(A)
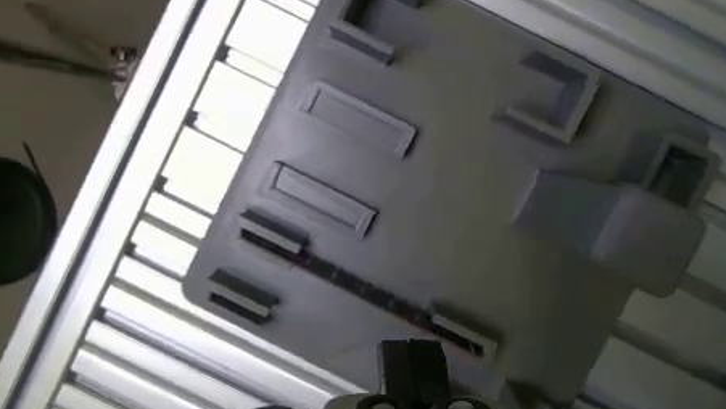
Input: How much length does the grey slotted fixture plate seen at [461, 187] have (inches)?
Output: 8.5
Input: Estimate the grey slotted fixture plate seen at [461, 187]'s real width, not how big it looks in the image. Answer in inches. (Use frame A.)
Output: 6.1
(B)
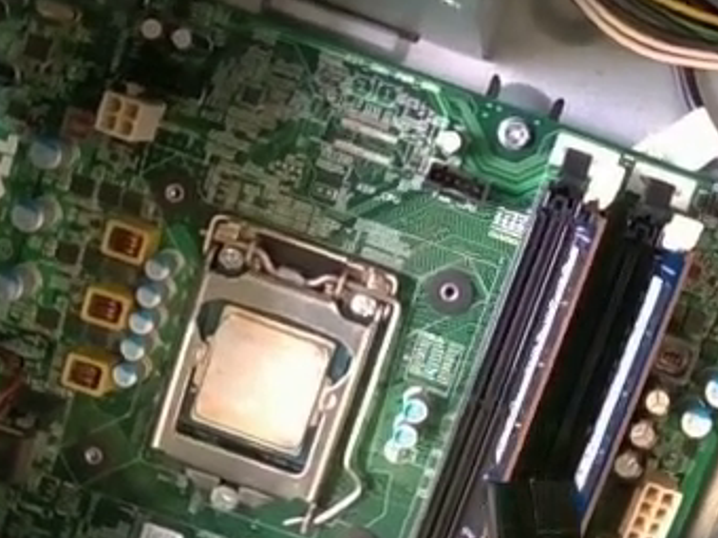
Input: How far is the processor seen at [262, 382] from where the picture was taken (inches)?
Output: 8.5
